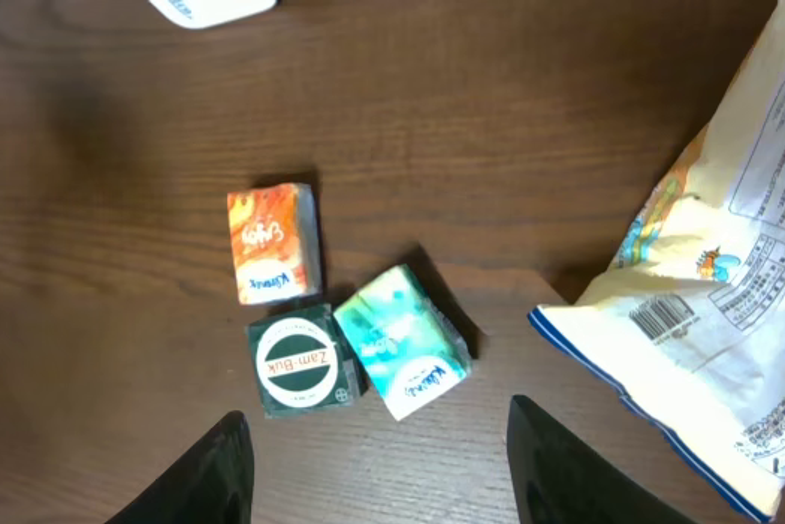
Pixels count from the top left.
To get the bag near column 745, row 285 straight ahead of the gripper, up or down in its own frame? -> Down
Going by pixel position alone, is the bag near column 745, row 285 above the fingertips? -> Yes
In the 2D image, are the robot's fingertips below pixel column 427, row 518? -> No
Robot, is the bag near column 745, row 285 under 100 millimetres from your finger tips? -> No
